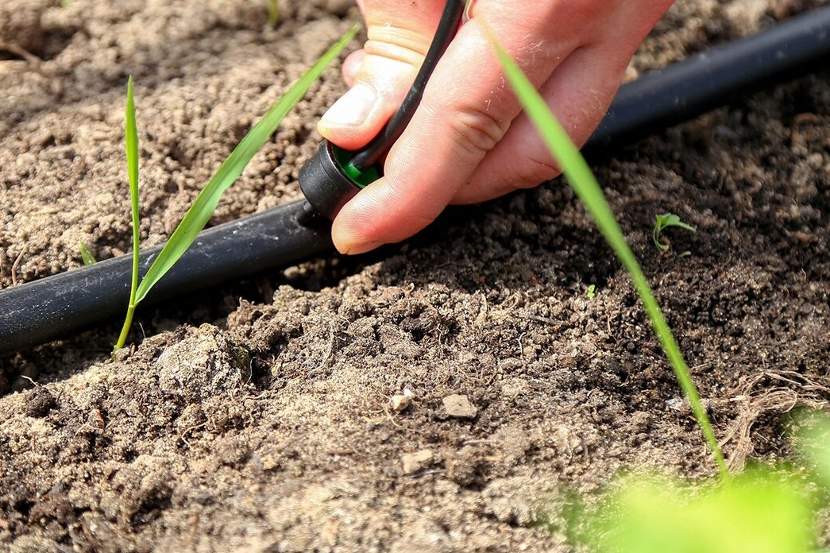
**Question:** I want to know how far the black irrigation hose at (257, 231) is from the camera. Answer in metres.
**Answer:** approximately 0.411 metres

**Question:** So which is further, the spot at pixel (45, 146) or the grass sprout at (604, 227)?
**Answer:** the spot at pixel (45, 146)

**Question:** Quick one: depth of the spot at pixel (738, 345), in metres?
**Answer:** approximately 0.401 metres

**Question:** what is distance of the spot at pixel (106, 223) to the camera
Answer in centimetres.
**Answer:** approximately 42.6 centimetres

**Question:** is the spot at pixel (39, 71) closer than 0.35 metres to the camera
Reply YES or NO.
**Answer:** NO

